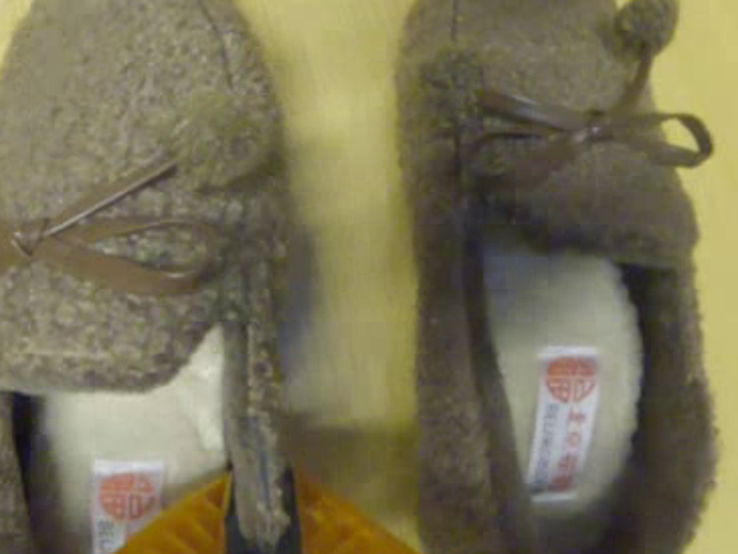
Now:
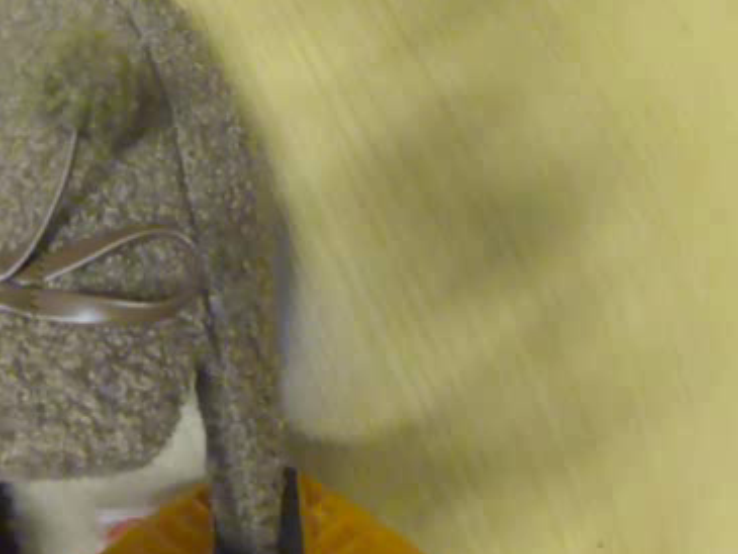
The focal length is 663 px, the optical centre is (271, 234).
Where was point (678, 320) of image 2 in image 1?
out of view
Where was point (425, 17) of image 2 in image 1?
[690, 37]
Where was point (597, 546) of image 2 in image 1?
out of view
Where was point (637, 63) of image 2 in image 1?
out of view
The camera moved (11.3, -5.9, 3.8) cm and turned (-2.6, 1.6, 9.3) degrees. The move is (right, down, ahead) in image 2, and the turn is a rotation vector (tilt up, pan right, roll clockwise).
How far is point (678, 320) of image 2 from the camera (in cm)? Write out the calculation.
Same point in image 1: out of view, so can't triangulate
Depth by eye ≈ 19.9 cm
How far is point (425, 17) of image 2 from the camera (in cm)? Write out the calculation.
Same point in image 1: (690, 37)
Lens distortion: too large to triangulate
Depth by eye ≈ 20.9 cm
